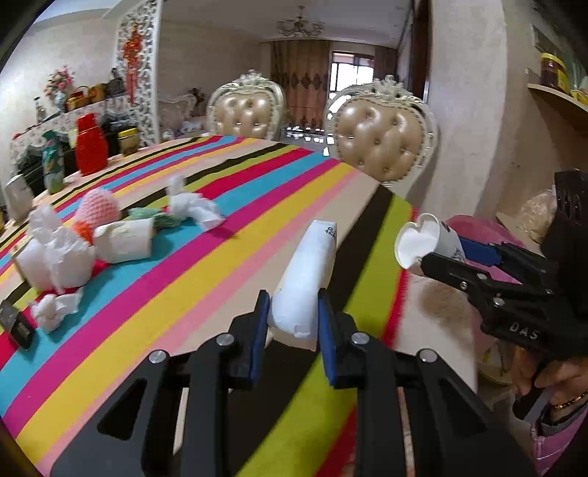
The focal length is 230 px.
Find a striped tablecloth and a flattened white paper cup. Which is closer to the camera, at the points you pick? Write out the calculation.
Striped tablecloth: pixel (206, 257), depth ~ 25.9 cm
Flattened white paper cup: pixel (307, 283), depth ~ 11.9 cm
Comparison: 11.9 < 25.9
Closer: flattened white paper cup
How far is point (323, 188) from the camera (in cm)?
44.3
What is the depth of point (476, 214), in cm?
45.5
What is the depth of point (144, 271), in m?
0.23
